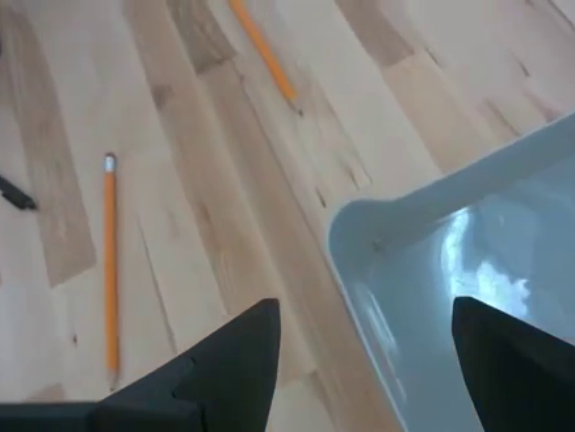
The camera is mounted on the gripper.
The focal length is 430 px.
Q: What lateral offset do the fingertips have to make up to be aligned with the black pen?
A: Left by 28.2 centimetres
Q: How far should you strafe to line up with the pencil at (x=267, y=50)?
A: Left by 5.9 centimetres
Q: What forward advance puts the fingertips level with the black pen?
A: 26.1 centimetres
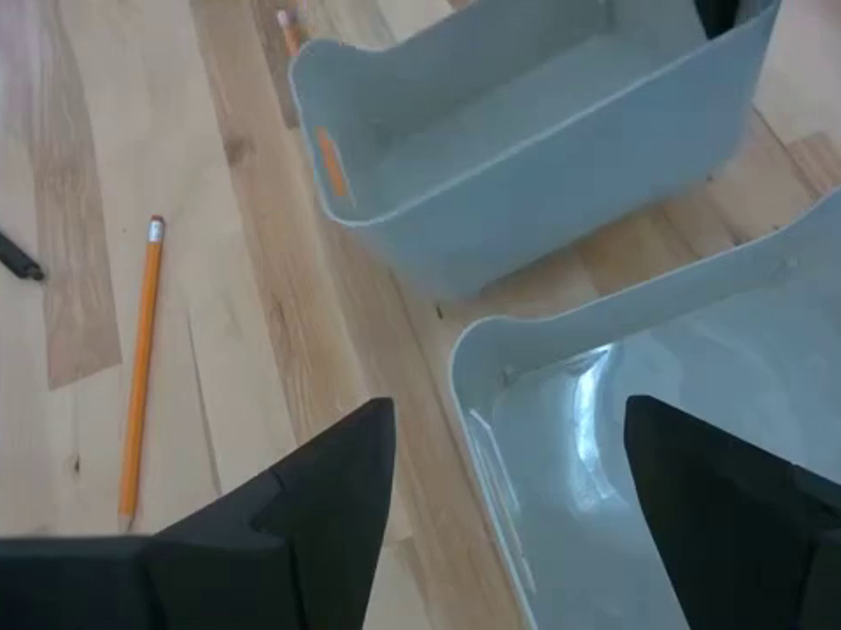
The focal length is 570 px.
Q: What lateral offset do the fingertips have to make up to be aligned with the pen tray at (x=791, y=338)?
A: Right by 15.2 centimetres
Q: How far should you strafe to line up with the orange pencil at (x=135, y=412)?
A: Left by 18.6 centimetres
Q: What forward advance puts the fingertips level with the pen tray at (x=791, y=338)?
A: 15.8 centimetres
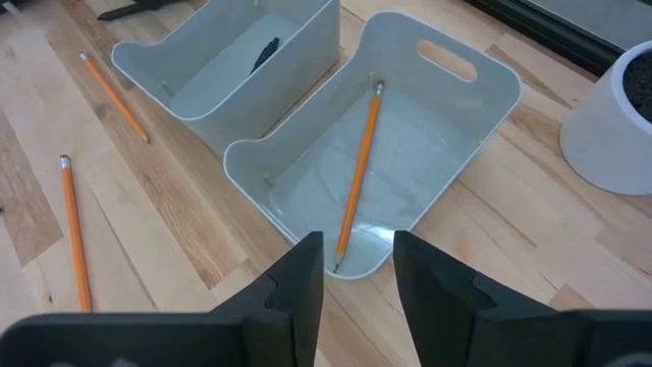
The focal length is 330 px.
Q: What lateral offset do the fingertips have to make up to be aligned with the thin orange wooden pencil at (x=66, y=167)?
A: Left by 29.1 centimetres
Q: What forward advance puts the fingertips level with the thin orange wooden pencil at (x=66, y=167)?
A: 24.1 centimetres
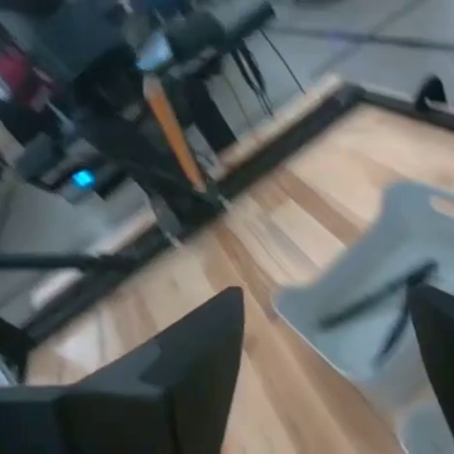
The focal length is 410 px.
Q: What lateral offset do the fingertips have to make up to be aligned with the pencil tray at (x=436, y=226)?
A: Right by 14.7 centimetres
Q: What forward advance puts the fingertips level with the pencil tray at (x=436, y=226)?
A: 31.6 centimetres
